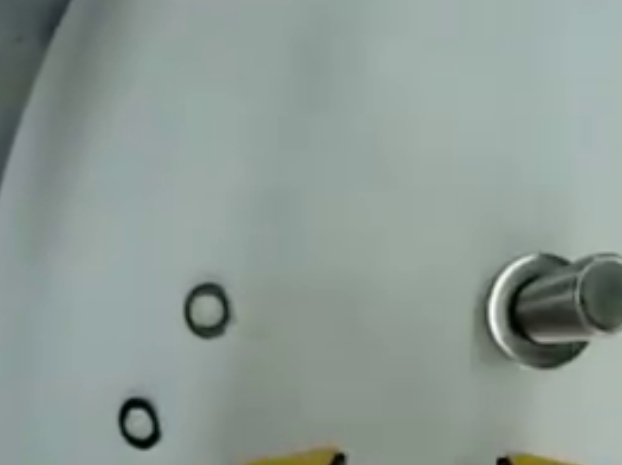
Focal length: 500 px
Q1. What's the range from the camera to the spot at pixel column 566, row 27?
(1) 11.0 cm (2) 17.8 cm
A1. (2)

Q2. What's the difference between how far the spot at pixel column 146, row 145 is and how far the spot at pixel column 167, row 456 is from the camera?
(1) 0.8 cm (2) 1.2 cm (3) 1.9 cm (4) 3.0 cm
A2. (4)

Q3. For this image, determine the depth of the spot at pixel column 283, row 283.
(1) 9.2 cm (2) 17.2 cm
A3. (2)

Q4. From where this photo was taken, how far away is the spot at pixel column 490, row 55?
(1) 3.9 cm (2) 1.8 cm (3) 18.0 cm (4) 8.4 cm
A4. (3)

